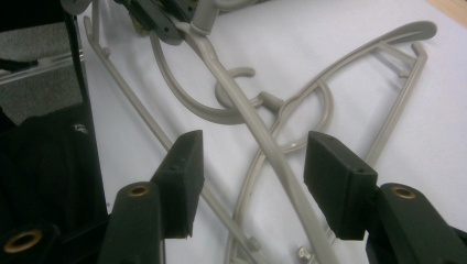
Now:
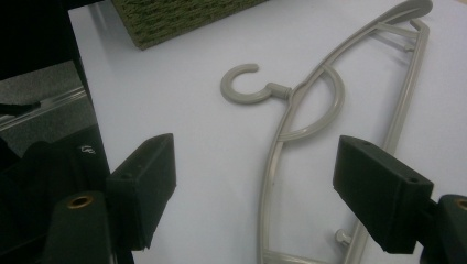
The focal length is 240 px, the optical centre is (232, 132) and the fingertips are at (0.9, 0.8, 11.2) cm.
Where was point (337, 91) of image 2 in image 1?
[326, 109]
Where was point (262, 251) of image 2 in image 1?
[229, 258]
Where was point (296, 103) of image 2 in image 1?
[286, 117]
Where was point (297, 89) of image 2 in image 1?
[289, 102]
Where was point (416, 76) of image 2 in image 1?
[406, 102]
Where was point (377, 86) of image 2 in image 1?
[366, 108]
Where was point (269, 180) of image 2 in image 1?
[247, 189]
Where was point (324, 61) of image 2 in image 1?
[320, 75]
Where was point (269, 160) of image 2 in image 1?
[250, 171]
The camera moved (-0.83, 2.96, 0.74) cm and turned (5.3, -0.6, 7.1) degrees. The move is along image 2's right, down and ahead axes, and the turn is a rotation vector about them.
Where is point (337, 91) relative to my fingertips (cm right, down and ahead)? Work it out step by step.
In image 1: (326, 109)
Lens distortion: small
Without the rotation = (326, 109) rotated by (-5.3, 0.6, -7.1) degrees = (326, 120)
Parallax in y = 120 - 91 = 29 px
Pixels from centre = 120 - 132 = -12 px
Depth = (focal length * move down - pixels from centre * move ahead) / parallax = (240 * 2.96 - (-12) * 0.74) / 29 = (710.4 - (-8.88)) / 29 = 719.28 / 29 = 24.8 cm
Right of the camera = (x - centre x) * depth / focal length = (337 - 232) * 24.8 / 240 = 10.8 cm
Down from the camera = (y - centre y) * depth / focal length = (91 - 132) * 24.8 / 240 = -4.2 cm
Offset = (right, down, depth) - fingertips = (10.8, -4.2, 24.8) - (0.9, 0.8, 11.2) = (9.9, -5.0, 13.6) cm
Between the fingers? no
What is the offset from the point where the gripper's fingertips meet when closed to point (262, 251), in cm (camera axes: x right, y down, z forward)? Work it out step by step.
In image 1: (229, 258)
Lens distortion: small
Without the rotation = (229, 258) rotated by (-5.3, 0.6, -7.1) degrees = (249, 287)
Parallax in y = 287 - 251 = 36 px
Pixels from centre = 287 - 132 = 155 px
Depth = (focal length * move down - pixels from centre * move ahead) / parallax = (240 * 2.96 - 155 * 0.74) / 36 = (710.4 - 114.7) / 36 = 595.7 / 36 = 16.5 cm
Right of the camera = (x - centre x) * depth / focal length = (262 - 232) * 16.5 / 240 = 2.1 cm
Down from the camera = (y - centre y) * depth / focal length = (251 - 132) * 16.5 / 240 = 8.2 cm
Offset = (right, down, depth) - fingertips = (2.1, 8.2, 16.5) - (0.9, 0.8, 11.2) = (1.2, 7.4, 5.3) cm
Between the fingers? no
